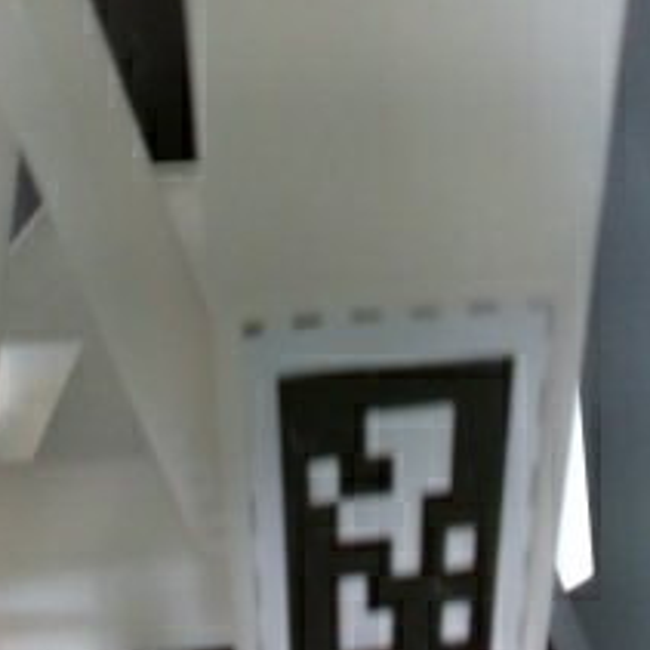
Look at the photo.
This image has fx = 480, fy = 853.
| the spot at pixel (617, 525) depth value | 217 mm. |
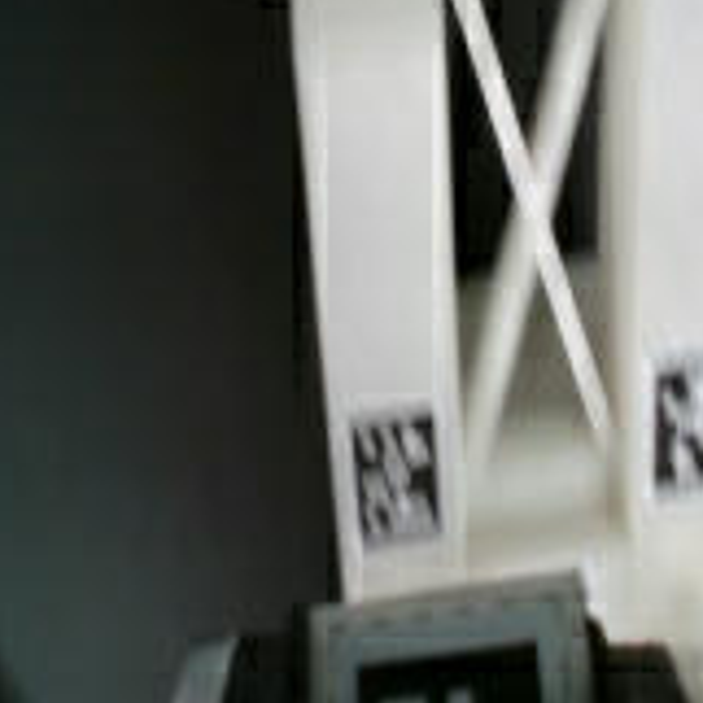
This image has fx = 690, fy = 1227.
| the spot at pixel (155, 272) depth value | 263 mm. |
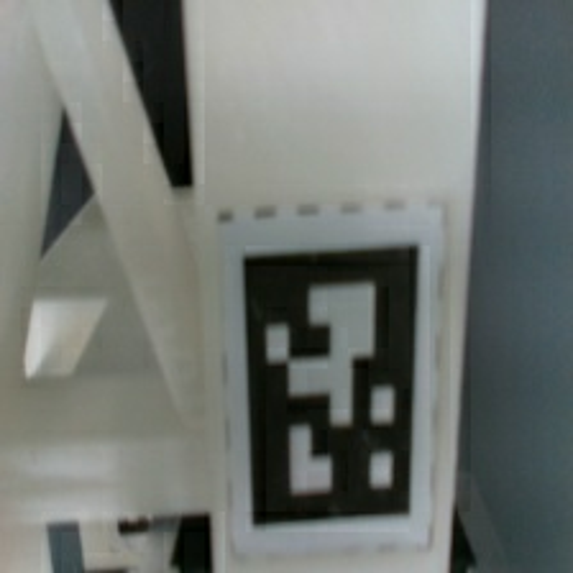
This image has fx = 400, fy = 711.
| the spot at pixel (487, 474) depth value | 233 mm. |
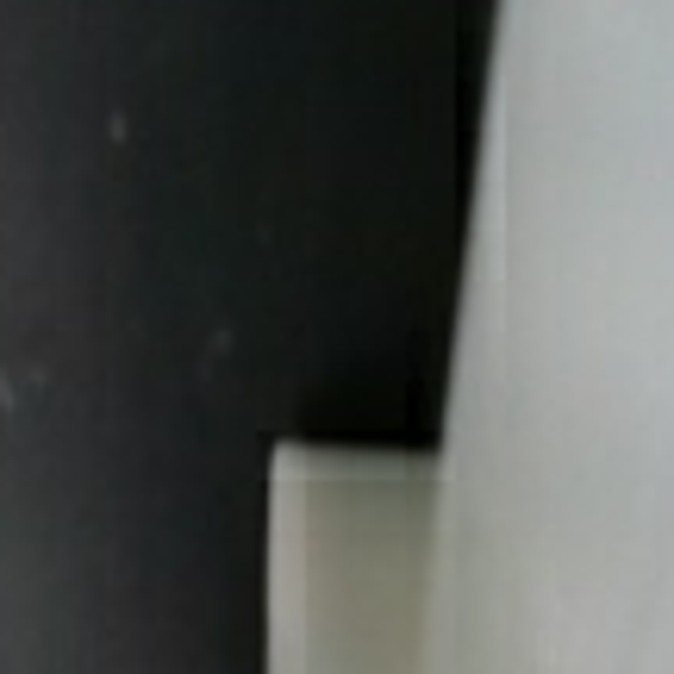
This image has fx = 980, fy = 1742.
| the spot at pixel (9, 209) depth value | 61 mm. |
